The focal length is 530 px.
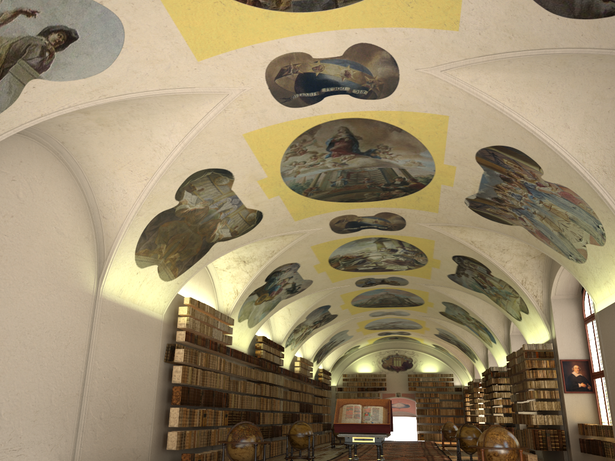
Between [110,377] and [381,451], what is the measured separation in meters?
6.59

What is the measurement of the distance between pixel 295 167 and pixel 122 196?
409 centimetres

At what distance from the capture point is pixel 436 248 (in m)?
18.5

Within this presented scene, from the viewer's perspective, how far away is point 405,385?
136 feet

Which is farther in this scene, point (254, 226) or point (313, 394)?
point (313, 394)

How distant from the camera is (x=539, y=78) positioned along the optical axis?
8898 millimetres

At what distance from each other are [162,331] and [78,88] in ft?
26.0

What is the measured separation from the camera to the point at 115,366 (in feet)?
40.1

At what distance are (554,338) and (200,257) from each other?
11295 mm

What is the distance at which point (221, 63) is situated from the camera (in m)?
9.11

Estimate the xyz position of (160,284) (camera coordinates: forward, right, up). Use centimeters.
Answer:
(1407, -388, -115)

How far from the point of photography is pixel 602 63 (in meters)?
8.18

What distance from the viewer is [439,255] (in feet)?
62.7

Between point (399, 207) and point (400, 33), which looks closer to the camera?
point (400, 33)

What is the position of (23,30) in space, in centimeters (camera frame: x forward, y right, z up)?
(716, -382, 283)

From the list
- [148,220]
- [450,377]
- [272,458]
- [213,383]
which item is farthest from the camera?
[450,377]

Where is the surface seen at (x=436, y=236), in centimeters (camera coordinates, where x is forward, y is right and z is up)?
(1732, 421, 14)

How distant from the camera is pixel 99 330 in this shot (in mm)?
11646

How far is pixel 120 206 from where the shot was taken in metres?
11.6

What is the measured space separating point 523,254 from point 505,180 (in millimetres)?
5585

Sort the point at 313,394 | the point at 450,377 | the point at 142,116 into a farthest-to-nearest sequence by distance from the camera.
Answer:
the point at 450,377
the point at 313,394
the point at 142,116

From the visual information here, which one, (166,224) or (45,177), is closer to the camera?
(45,177)

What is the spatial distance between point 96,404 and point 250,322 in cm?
1004
